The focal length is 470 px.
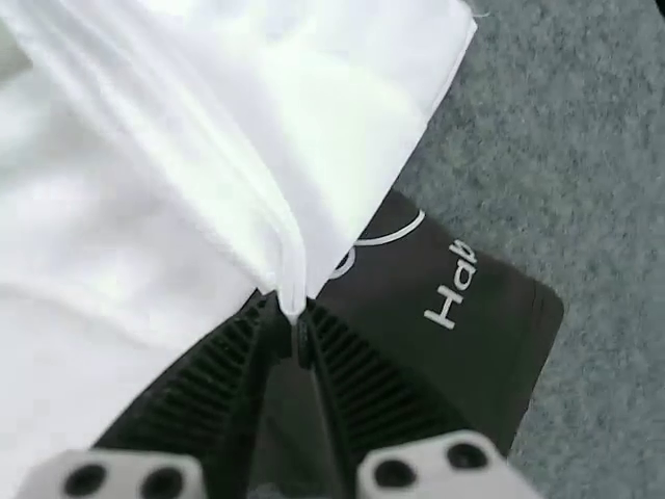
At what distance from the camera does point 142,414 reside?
8.7 centimetres

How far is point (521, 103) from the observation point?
25.5cm

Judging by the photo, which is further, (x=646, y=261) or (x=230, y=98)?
(x=646, y=261)

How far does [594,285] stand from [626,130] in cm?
9.5

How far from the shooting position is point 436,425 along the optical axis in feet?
0.279

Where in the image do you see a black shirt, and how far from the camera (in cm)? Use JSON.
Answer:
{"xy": [446, 322], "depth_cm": 22.6}

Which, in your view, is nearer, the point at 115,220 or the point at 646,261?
the point at 115,220

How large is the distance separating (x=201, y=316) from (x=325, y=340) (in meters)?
0.088

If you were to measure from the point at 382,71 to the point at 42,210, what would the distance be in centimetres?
14.6

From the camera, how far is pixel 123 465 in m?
0.073

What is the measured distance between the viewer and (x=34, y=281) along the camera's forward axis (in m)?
0.168

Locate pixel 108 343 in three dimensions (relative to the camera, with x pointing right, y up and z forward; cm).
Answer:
(-8.1, -3.7, 17.7)

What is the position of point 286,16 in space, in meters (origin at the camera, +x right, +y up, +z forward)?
(-0.016, 0.093, 0.194)

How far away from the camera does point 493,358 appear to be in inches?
9.50

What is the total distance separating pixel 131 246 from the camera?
0.177 m

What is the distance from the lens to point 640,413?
1.071ft

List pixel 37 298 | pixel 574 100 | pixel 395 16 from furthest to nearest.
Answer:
pixel 574 100
pixel 395 16
pixel 37 298

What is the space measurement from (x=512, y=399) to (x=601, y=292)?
0.099 metres
